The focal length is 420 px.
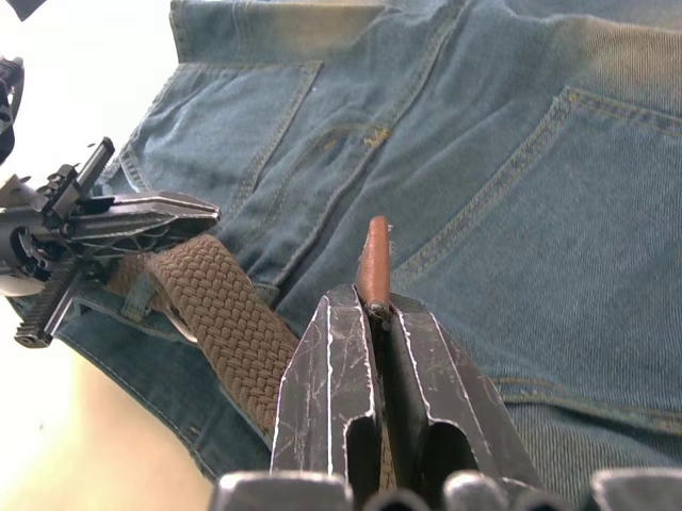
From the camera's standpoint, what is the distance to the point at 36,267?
0.708ft

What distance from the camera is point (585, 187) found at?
20.9 centimetres

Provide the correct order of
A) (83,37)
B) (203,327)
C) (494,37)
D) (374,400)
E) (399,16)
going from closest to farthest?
1. (374,400)
2. (203,327)
3. (494,37)
4. (399,16)
5. (83,37)

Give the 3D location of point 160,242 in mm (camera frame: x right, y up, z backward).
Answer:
(-94, 7, -217)

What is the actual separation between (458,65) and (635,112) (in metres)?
0.106

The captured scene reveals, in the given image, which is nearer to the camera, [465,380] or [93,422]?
[465,380]

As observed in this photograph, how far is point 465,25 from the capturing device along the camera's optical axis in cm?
27.1

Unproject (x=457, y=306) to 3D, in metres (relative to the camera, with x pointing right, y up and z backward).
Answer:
(0.054, -0.024, -0.196)

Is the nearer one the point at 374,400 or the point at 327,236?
the point at 374,400

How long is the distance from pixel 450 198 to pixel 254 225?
0.116 m

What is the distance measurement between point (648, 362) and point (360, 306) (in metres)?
0.148

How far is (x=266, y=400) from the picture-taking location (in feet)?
0.548

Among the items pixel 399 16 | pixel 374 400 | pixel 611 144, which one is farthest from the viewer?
pixel 399 16

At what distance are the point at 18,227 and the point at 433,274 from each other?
0.663 feet

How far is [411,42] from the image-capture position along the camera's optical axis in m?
0.293

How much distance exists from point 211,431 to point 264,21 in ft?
1.071

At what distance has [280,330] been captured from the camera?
18.7 cm

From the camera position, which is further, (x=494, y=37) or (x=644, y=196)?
(x=494, y=37)

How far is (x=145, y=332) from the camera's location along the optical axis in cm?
23.4

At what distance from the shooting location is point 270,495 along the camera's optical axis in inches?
1.85

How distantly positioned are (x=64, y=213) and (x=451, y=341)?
20.8cm

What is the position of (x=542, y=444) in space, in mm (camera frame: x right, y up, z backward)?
(74, -70, -154)

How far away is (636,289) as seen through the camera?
0.181 metres
